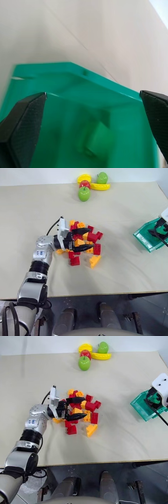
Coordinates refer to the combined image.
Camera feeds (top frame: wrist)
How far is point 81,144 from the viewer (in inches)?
7.60

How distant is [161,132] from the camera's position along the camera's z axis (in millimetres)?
74

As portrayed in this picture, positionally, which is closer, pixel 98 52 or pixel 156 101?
pixel 156 101

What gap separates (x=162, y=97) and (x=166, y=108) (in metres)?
0.010

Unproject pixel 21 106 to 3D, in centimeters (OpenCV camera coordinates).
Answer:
(-3.2, 1.2, 7.1)

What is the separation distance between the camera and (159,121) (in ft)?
0.251

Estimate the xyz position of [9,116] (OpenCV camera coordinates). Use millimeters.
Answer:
(-35, 15, 64)

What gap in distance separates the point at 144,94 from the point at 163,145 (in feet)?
0.113

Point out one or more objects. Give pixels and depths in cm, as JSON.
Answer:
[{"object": "green block", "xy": [93, 140], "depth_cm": 19.4}]

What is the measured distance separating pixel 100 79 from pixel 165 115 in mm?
78

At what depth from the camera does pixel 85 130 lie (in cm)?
20.2

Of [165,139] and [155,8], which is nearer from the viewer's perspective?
[165,139]

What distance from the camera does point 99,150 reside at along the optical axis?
0.641ft

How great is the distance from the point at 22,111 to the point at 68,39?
0.648ft

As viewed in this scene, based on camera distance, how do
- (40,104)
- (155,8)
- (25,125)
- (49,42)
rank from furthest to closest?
(155,8), (49,42), (40,104), (25,125)

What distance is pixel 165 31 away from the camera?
51.7 cm

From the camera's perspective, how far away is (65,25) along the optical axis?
9.75 inches

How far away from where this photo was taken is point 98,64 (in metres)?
0.274
